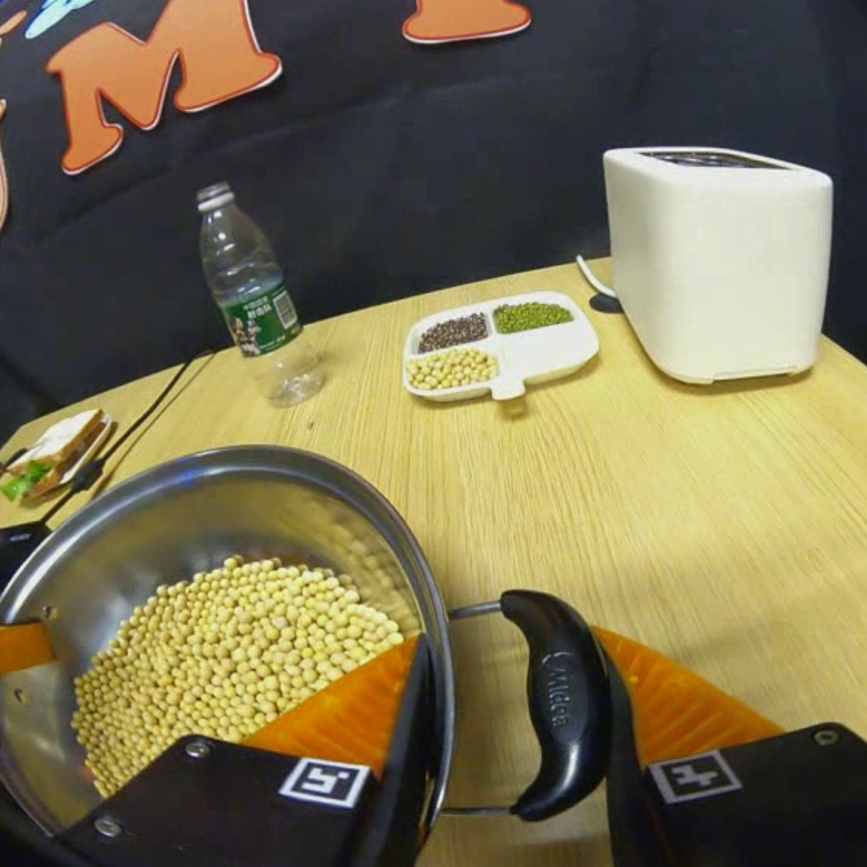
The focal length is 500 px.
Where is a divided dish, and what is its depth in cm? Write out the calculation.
Location: (500, 343)
Edge pixels: (403, 371), (593, 328)
Span in the image = √((593 − 403)² + (371 − 328)²) = 195 px
True span ≈ 16.1 cm
Distance from the camera = focal length × true span / span in the image = 500 × 16.1 / 195 = 41.3 cm
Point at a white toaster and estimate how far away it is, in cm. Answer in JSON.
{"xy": [725, 259], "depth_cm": 26.3}
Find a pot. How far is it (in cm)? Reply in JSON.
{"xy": [176, 522], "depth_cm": 22.1}
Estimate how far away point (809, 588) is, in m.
0.190
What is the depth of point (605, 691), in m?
0.100
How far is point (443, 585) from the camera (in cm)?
23.6
